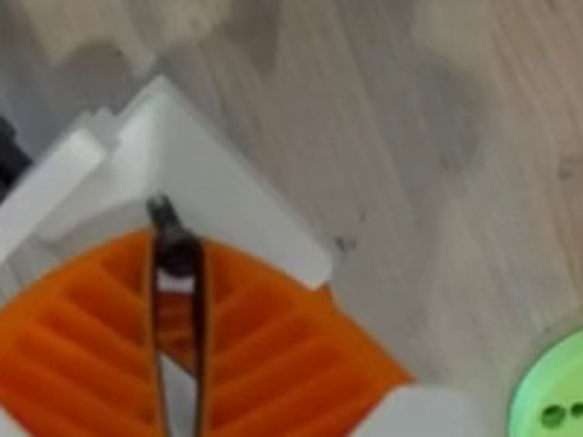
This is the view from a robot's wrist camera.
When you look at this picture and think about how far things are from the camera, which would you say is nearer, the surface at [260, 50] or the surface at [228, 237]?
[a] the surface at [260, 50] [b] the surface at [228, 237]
b
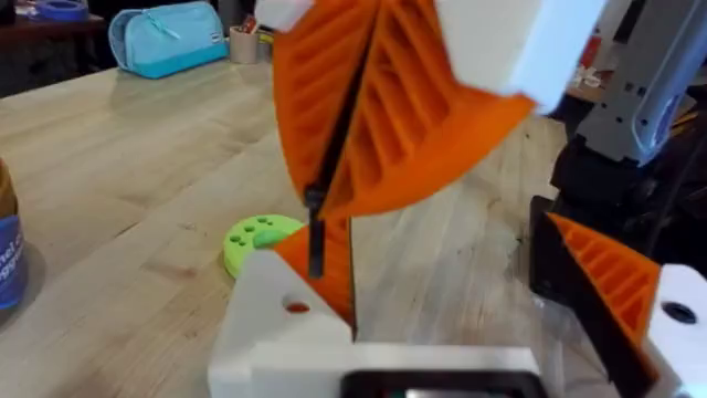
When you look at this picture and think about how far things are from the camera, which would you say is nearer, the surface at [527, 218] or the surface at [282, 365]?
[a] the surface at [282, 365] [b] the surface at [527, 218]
a
